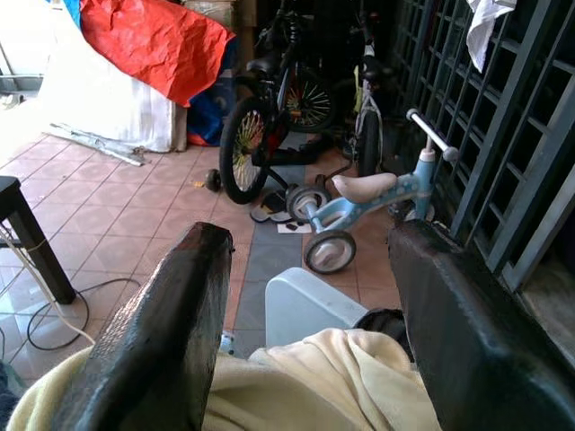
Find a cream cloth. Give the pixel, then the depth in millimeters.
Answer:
(331, 382), 181 millimeters

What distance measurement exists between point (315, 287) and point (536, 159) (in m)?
0.853

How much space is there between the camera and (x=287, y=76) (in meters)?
1.633

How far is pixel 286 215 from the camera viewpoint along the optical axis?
4.849 ft

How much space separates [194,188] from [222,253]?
1645 millimetres

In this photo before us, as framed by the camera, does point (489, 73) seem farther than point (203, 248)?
Yes

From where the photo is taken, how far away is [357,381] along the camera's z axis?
17.9cm

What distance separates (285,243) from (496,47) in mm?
909

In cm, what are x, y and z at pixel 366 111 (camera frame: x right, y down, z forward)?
(34.9, -43.5, 161.1)

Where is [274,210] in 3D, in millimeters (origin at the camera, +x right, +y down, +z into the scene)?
(-51, 1, 1495)

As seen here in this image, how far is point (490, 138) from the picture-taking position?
3.404 feet

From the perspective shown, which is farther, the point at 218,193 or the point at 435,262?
the point at 218,193

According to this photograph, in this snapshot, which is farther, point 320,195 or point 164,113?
point 164,113

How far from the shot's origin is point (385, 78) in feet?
4.773

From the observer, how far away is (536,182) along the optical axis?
2.950ft

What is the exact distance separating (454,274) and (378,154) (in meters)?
1.380

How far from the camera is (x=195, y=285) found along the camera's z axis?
67mm

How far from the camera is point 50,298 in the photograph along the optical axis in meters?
1.137
